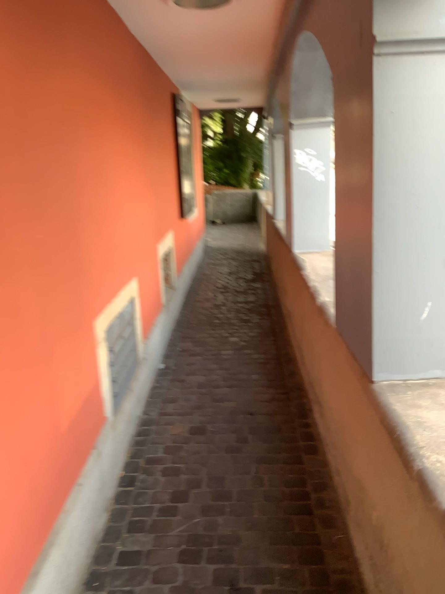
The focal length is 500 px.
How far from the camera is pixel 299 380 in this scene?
3.12 meters

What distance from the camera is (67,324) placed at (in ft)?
5.87

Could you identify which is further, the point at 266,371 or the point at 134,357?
the point at 266,371

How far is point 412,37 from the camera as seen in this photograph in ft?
4.14

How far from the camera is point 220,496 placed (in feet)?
7.07

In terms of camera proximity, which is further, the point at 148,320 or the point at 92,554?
the point at 148,320

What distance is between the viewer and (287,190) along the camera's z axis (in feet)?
12.4

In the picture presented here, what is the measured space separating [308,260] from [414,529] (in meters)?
2.03

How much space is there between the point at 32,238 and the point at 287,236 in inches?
100

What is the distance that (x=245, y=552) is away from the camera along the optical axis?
184 cm

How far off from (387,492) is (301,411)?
1552mm

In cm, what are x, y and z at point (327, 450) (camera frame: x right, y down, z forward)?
(46, 68, 219)

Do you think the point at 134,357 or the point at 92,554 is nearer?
the point at 92,554

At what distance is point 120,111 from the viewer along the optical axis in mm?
2781

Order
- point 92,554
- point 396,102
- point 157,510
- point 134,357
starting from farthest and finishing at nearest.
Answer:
1. point 134,357
2. point 157,510
3. point 92,554
4. point 396,102

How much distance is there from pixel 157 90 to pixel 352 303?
11.0ft

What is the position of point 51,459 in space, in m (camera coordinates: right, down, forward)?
(-0.55, 0.52, 1.58)

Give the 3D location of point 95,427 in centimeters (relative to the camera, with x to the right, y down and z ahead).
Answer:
(-53, 55, 206)

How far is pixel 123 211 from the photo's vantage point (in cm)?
277

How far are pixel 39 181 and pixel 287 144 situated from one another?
2.53 metres

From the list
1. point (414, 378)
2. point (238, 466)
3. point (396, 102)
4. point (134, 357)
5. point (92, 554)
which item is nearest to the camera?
point (396, 102)

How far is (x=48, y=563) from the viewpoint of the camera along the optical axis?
1499mm

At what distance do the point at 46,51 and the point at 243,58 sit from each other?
2.72 metres
